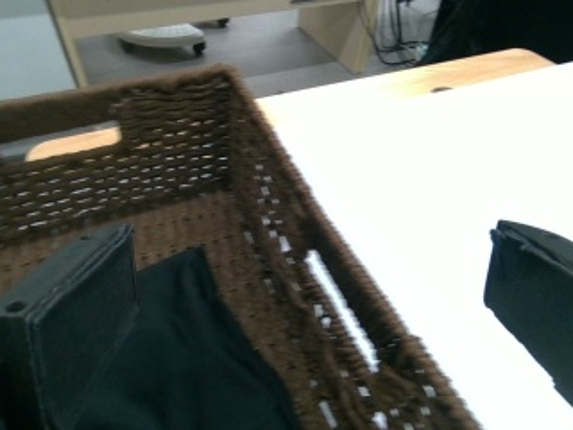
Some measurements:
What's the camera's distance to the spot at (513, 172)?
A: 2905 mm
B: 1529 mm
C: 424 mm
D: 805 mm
C
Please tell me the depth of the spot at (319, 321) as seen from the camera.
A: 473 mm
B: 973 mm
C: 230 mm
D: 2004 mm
C
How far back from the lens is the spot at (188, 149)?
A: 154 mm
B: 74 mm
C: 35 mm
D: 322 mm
D
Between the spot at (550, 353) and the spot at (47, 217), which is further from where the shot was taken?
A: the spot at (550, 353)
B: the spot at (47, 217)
B
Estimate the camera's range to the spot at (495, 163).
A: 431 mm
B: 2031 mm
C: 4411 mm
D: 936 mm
A
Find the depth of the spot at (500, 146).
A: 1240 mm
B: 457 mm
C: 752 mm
B
